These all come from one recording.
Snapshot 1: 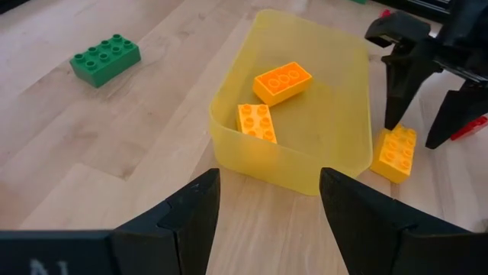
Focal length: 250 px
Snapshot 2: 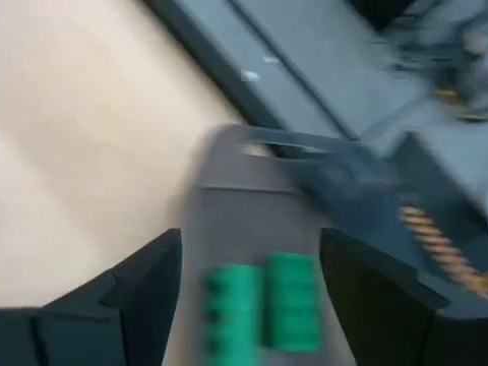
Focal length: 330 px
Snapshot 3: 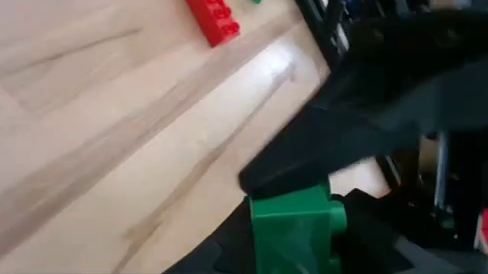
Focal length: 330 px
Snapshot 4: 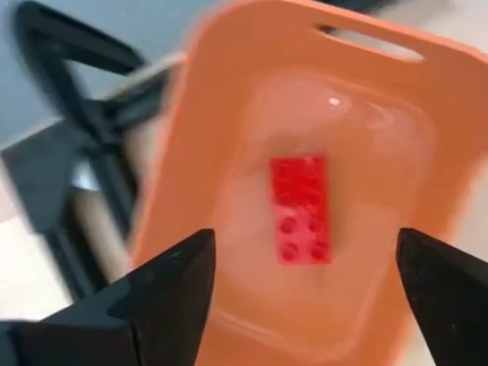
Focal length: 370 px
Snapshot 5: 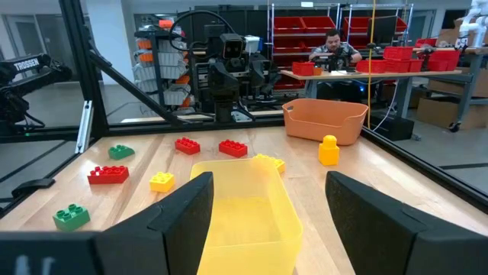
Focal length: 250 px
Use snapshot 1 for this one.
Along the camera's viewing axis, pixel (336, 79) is 30.5 cm out.
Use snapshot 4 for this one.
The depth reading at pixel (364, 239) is 21.7 cm.
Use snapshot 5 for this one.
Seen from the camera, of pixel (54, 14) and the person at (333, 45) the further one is pixel (54, 14).
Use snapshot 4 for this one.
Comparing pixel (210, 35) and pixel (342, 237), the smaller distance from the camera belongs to pixel (210, 35).
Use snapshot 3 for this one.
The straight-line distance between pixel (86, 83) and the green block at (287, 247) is 17.5 cm.
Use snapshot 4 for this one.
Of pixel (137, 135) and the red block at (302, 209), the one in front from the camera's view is the red block at (302, 209).
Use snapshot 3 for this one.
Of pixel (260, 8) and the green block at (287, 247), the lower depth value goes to the green block at (287, 247).
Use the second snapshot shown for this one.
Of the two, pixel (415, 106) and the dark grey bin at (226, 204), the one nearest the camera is the dark grey bin at (226, 204).
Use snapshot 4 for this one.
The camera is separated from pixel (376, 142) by 20.9 cm.
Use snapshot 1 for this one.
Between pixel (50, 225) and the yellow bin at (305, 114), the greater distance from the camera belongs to the yellow bin at (305, 114).
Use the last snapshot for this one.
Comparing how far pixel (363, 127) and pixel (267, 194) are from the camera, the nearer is pixel (267, 194).
